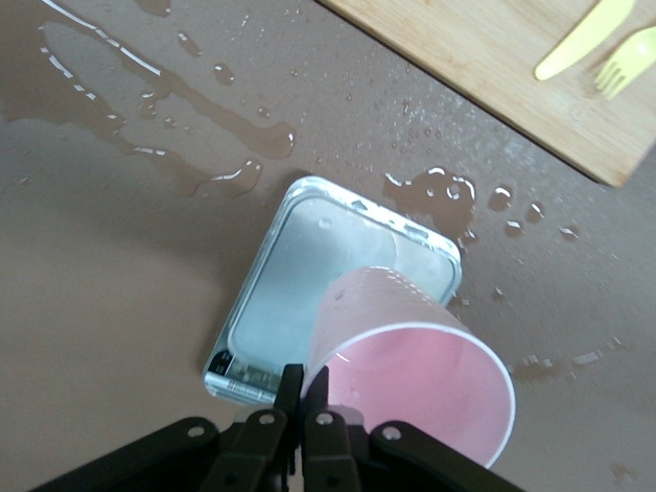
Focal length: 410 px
Which one's further back, the spot at (360, 78) or the spot at (61, 403)? Answer: the spot at (61, 403)
Which one's further back, the spot at (602, 272) or the spot at (173, 204)? Answer: the spot at (602, 272)
How far into the scene is the spot at (12, 298), counting from the camera? Answer: 32.2 centimetres
